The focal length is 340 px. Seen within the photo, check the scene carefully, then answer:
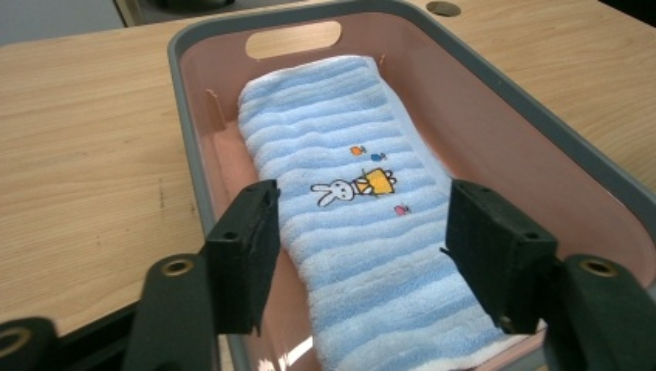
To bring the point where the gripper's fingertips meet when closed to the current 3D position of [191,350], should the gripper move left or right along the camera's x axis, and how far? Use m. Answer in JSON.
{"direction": "left", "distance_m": 0.030}

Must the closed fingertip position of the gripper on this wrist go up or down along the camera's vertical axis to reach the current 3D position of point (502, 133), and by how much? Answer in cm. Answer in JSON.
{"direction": "up", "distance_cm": 4.2}

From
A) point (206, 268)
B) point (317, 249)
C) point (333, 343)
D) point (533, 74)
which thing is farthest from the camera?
point (533, 74)

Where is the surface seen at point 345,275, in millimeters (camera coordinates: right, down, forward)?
(10, 50, 185)

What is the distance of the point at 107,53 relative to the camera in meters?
0.371

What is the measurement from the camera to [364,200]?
22.7cm

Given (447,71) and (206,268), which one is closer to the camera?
(206,268)

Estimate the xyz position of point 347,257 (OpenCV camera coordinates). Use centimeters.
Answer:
(1.1, 4.1, 19.4)

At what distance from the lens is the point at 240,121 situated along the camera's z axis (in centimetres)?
28.1

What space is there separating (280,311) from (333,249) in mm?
49

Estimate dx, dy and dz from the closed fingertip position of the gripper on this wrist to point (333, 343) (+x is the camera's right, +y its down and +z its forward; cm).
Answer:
(-0.7, 6.9, 4.7)

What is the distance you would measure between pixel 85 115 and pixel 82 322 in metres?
0.200

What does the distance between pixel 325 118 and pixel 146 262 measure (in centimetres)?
16.9

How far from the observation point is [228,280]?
73mm

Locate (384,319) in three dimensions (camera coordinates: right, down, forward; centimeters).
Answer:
(2.9, 6.8, 17.1)

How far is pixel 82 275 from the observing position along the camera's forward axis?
0.214 m

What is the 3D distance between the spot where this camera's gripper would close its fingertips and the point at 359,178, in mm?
128

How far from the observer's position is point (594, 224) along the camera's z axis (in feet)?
0.587

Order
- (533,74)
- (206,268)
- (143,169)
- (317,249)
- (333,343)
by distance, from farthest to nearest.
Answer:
1. (533,74)
2. (143,169)
3. (317,249)
4. (333,343)
5. (206,268)

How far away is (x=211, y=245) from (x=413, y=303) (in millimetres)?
138

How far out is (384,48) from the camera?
0.994 feet

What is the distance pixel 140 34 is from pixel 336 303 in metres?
0.402

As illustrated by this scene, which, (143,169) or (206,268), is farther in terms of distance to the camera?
(143,169)

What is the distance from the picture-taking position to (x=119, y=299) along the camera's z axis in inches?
8.10

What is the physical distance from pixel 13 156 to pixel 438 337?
13.62 inches

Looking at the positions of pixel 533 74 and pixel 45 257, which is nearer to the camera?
pixel 45 257

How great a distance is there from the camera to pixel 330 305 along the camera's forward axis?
17.2cm
